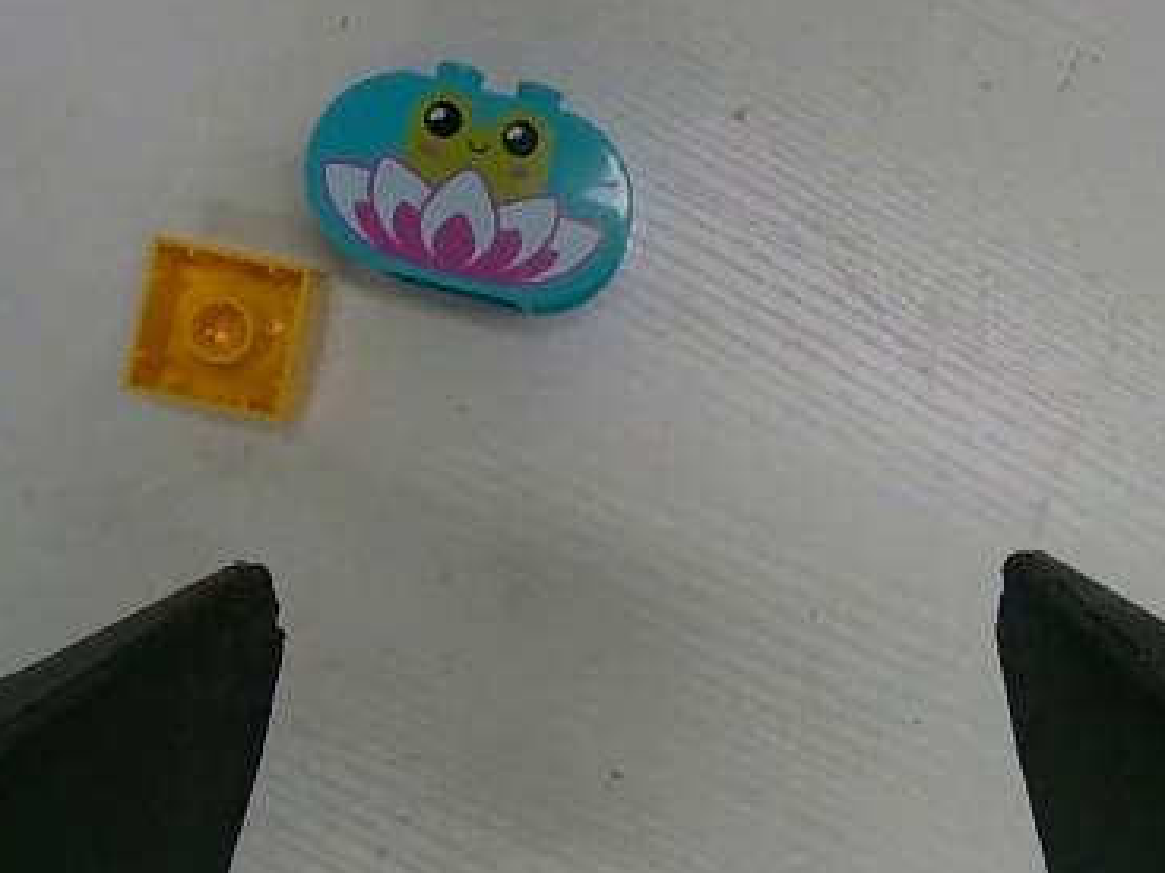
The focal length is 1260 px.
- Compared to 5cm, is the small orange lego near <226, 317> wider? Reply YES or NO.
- NO.
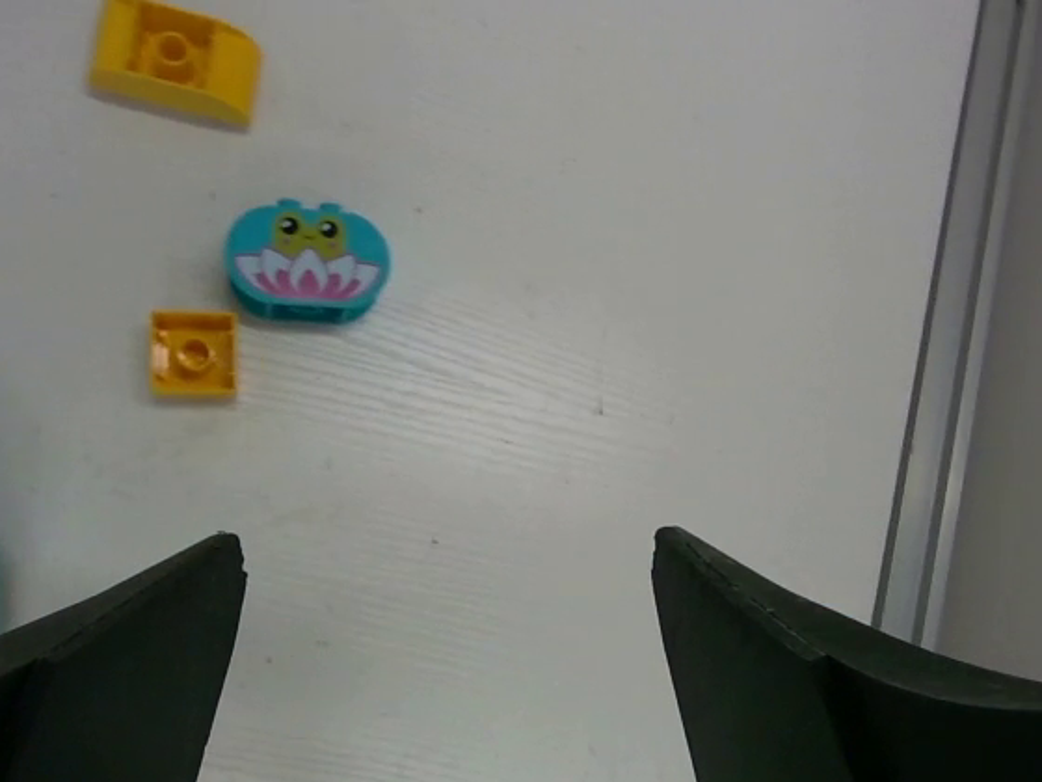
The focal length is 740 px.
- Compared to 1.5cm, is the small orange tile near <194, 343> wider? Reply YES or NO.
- YES.
